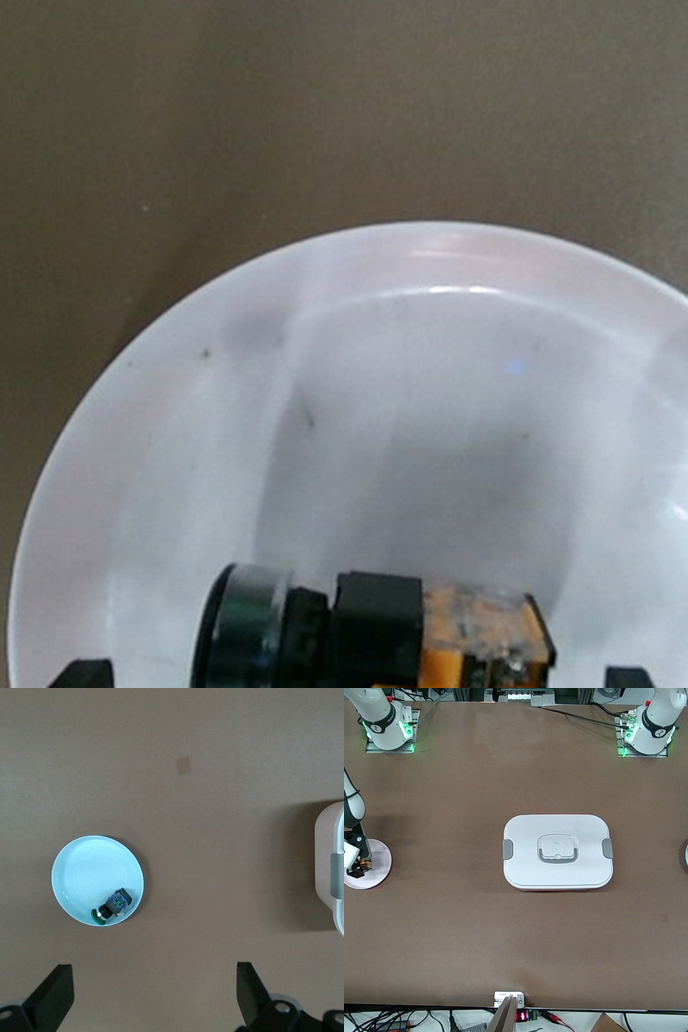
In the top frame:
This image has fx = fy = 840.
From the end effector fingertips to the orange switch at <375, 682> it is 11 mm.
